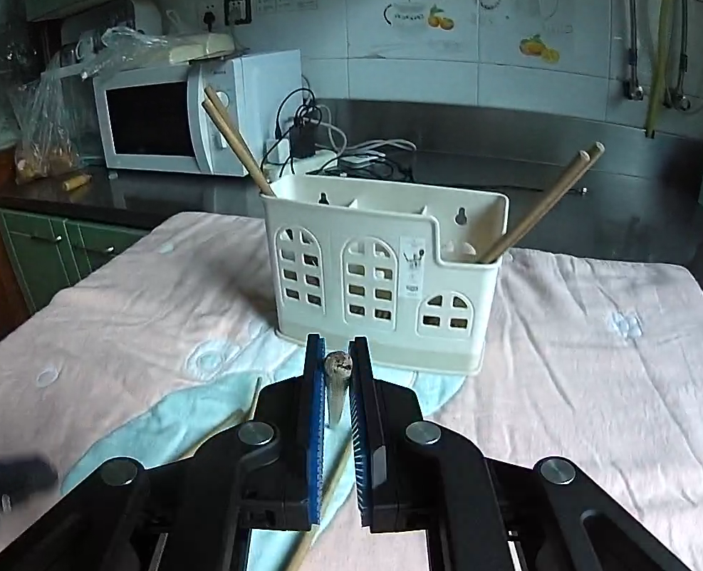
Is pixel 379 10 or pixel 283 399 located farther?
pixel 379 10

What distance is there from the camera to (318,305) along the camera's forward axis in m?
0.379

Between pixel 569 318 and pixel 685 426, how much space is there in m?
0.179

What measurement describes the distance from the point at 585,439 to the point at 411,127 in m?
0.905

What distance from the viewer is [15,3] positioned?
850 mm

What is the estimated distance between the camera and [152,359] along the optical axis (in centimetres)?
38.2

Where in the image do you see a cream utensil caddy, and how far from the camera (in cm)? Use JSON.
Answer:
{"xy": [375, 275], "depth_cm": 34.1}

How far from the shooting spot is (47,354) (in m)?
0.372

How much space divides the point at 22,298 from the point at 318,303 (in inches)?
49.28

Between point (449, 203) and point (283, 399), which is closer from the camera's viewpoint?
point (283, 399)

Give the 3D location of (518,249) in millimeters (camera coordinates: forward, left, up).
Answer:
(552, -222, 44)

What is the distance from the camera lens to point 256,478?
0.240ft

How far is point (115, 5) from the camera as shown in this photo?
90.0 cm

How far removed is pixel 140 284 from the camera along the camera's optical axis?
1.622ft

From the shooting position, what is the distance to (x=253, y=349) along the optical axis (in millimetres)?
402

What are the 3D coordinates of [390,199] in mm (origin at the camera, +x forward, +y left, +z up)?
(371, -34, 73)

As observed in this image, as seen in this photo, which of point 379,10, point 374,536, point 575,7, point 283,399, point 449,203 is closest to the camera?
point 283,399

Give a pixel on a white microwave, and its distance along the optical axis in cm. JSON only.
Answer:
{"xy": [190, 119], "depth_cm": 79.1}

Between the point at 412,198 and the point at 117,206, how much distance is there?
67.9 centimetres
